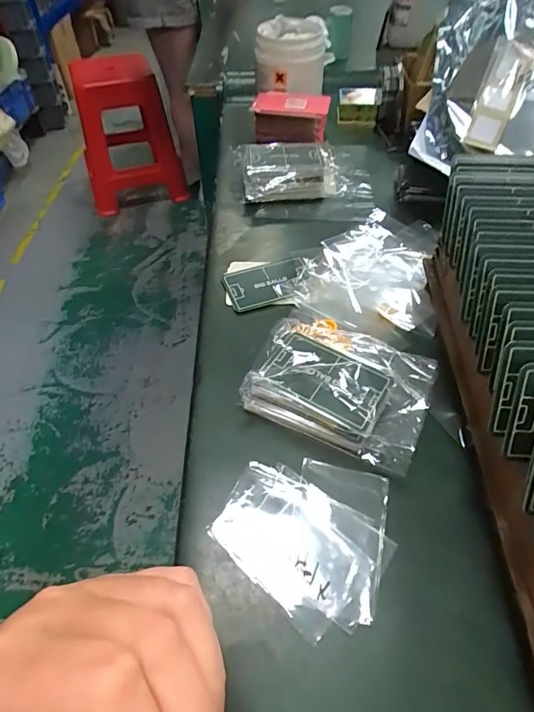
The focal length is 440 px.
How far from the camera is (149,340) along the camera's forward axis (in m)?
1.401

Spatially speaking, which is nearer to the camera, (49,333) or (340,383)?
(340,383)

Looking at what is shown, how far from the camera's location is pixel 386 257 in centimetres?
42.0

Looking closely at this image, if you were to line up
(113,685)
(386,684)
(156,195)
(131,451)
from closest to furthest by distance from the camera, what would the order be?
(113,685)
(386,684)
(131,451)
(156,195)

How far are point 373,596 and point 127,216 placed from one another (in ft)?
6.258

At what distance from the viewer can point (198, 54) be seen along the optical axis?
35.20 inches

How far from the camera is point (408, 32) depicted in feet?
2.434

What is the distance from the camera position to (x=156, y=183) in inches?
74.47

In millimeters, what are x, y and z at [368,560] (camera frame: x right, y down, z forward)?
(60, 121, 258)

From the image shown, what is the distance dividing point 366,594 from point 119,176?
1.905 meters

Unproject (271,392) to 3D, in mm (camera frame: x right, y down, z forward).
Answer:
(3, 25, 306)

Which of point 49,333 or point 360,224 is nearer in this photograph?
point 360,224

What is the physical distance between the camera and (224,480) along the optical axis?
0.292 m

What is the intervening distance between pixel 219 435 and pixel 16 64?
2.565 meters

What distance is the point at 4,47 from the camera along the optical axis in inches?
76.83

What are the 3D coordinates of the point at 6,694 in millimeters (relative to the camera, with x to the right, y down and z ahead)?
(-72, 94, 120)

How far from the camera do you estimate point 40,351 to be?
135.4 cm

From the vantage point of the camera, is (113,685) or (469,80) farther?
(469,80)

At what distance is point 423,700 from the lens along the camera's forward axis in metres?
0.211

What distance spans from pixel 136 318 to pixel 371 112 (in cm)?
104.7

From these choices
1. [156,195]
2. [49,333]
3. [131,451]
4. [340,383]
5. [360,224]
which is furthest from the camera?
[156,195]

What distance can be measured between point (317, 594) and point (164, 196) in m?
1.956

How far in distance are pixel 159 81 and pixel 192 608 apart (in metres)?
2.395
